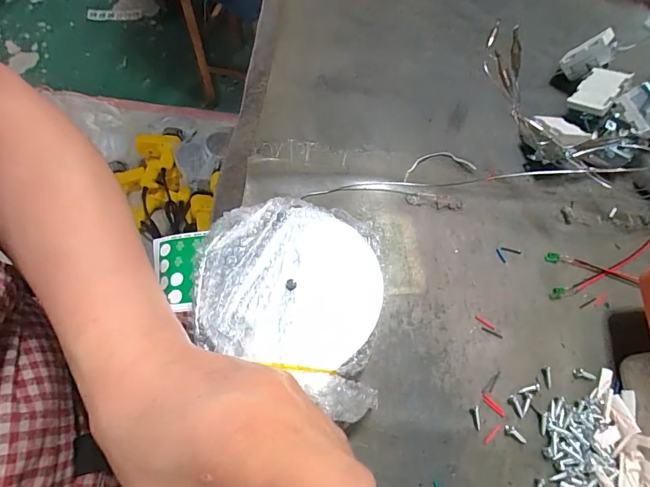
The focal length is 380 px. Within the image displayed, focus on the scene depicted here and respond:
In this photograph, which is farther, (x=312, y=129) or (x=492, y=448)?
(x=312, y=129)

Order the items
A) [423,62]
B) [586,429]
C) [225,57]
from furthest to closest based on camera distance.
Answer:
[225,57]
[423,62]
[586,429]

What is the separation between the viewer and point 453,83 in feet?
1.166

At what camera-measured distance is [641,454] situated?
0.216m

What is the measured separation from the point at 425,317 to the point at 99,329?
0.636ft

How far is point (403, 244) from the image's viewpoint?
11.05 inches

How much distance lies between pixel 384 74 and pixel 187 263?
240 millimetres

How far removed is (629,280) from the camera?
274 millimetres

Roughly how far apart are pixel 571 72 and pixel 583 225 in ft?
0.487

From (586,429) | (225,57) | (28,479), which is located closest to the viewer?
(28,479)

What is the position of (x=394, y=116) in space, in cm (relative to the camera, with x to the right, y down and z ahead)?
(6.1, -11.0, 33.2)

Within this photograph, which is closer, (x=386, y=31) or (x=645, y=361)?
(x=645, y=361)

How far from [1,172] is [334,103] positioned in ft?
0.786

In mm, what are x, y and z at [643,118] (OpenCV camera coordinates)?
(244, -96, 292)

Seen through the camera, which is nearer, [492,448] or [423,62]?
[492,448]

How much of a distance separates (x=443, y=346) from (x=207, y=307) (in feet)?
0.514

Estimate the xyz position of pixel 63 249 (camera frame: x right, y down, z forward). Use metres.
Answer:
(-0.126, 0.003, 0.182)

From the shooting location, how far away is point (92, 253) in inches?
7.07

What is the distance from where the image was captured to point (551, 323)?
0.862 feet

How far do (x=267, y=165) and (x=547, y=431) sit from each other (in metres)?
0.265

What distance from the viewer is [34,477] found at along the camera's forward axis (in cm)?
20.4

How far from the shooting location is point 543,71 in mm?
366

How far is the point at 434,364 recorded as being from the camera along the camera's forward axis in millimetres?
247
